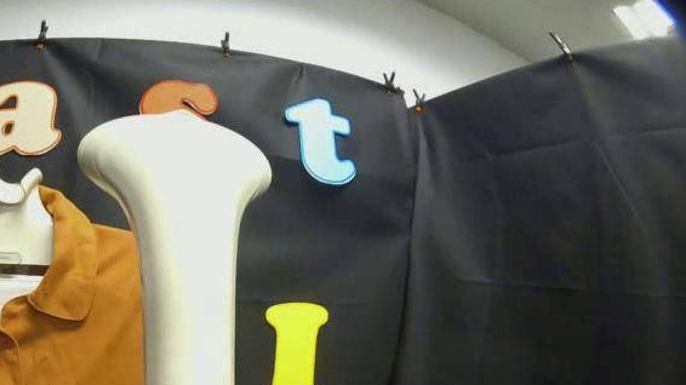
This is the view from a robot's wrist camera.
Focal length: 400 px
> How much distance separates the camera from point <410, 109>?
Approximately 1348 mm.
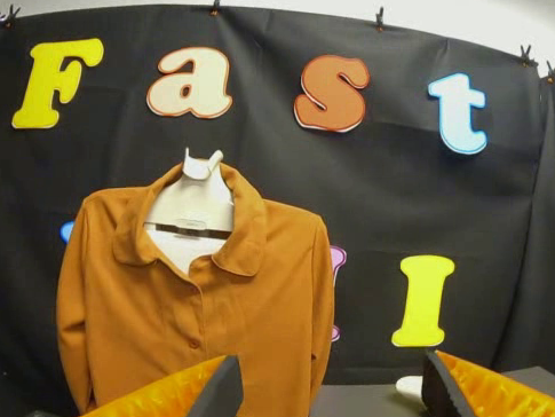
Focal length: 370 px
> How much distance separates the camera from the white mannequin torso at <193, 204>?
Approximately 564 mm.
